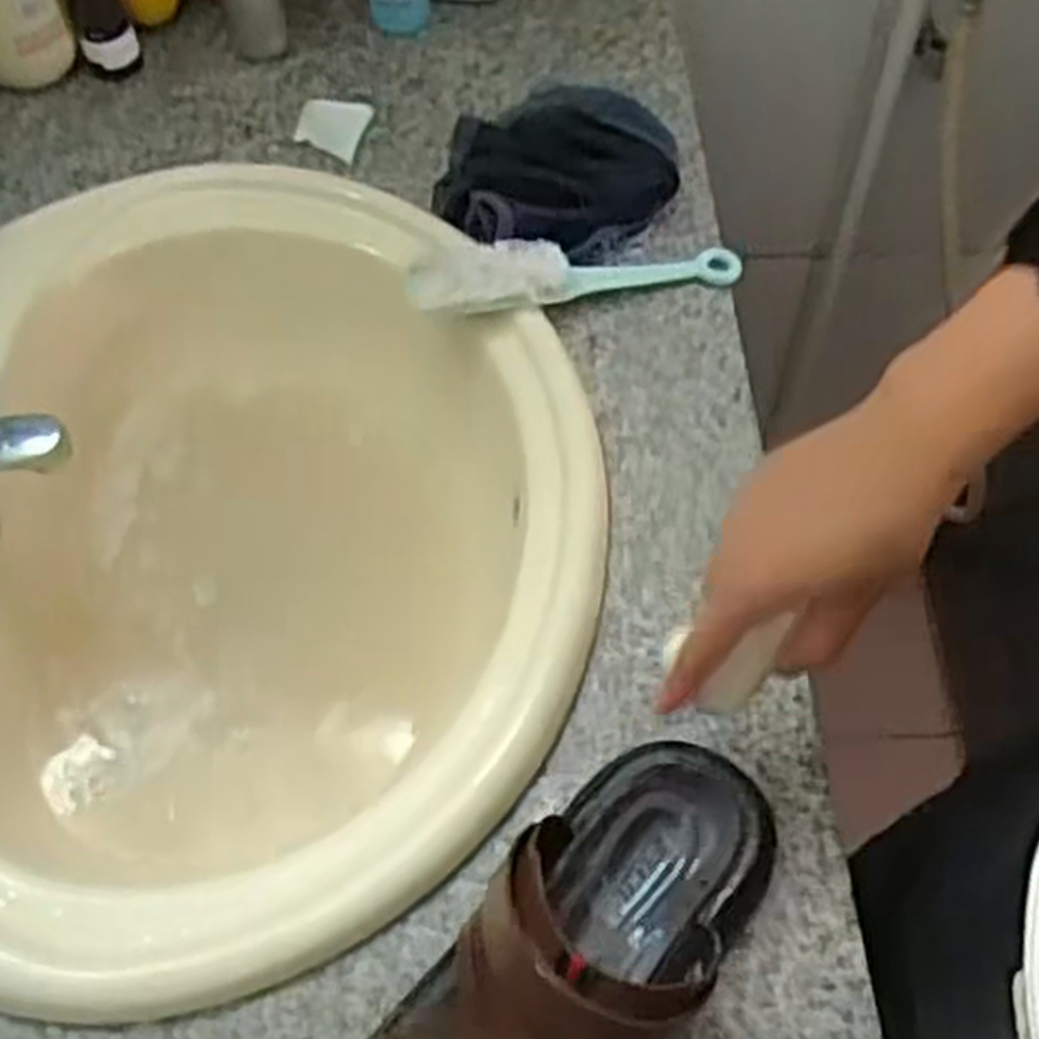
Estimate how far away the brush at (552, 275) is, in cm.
74.4
